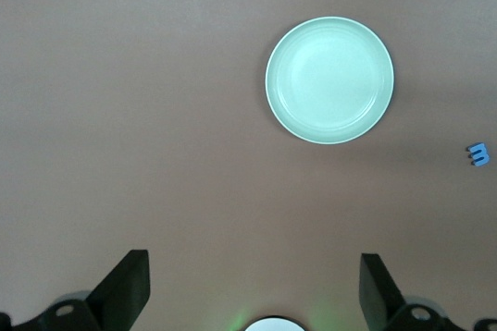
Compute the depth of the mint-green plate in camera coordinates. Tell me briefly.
582 mm, roughly.
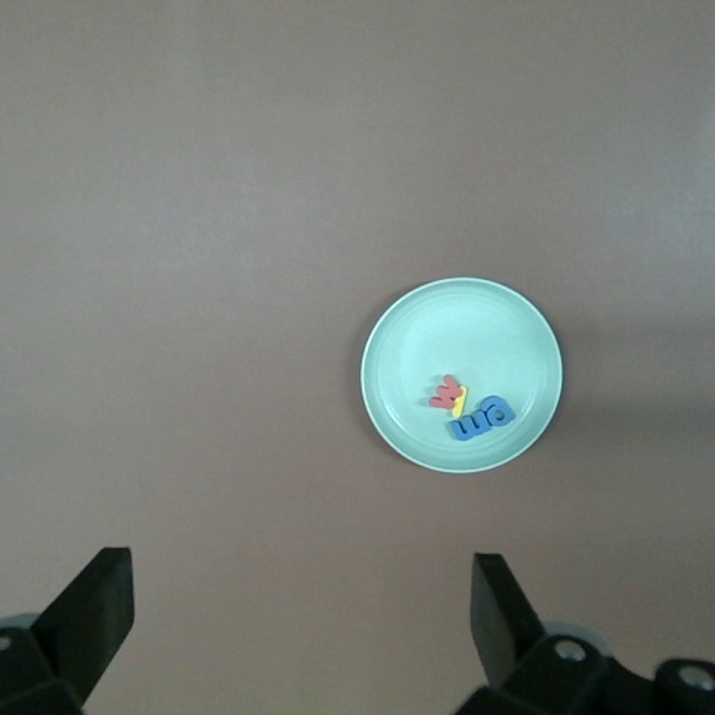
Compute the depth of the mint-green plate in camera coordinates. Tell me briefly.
595 mm, roughly.
